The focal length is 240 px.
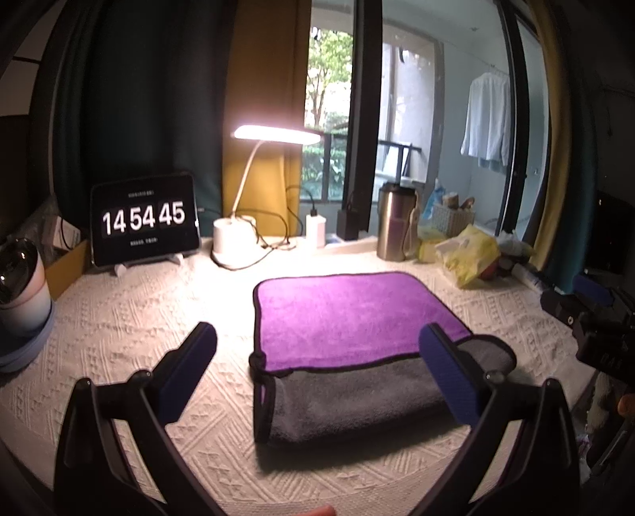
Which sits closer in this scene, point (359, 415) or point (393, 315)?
point (359, 415)

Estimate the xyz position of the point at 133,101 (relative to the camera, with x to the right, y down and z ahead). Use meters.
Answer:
(-0.400, -0.343, 0.337)

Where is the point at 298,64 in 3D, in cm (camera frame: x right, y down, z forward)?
(-3.5, -39.8, 38.6)

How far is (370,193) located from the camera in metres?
0.688

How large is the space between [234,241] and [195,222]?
0.103 meters

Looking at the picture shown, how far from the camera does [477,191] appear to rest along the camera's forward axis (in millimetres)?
2100

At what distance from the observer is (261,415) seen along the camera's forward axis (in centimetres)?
16.9

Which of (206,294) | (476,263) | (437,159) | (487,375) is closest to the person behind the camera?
(487,375)

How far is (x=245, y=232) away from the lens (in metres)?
0.480

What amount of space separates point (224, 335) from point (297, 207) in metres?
0.357

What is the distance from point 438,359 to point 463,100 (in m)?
2.733

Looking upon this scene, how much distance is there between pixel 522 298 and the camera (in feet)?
1.204

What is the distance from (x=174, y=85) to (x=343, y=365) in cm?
59.1

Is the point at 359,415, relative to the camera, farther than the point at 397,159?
No

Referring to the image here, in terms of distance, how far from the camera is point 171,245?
0.440m

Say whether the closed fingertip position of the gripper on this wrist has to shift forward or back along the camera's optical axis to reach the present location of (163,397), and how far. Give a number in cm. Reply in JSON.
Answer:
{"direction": "back", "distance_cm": 7.0}

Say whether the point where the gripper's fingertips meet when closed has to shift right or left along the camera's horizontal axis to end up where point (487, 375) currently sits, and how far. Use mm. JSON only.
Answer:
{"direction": "right", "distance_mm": 64}

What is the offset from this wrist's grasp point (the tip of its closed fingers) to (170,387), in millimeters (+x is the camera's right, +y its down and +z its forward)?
(-51, 11, -65)

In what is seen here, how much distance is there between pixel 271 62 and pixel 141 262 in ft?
1.608

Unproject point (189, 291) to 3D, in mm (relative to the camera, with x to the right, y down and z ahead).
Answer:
(-202, 56, 354)

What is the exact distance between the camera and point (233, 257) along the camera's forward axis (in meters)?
0.467

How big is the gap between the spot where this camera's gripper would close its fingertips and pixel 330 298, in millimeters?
243

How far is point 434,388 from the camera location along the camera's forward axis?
0.197 m

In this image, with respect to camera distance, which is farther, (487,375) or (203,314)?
(203,314)

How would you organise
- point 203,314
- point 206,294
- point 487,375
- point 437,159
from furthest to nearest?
point 437,159 → point 206,294 → point 203,314 → point 487,375

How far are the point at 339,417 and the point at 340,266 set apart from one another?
0.338m

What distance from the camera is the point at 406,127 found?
7.510 ft
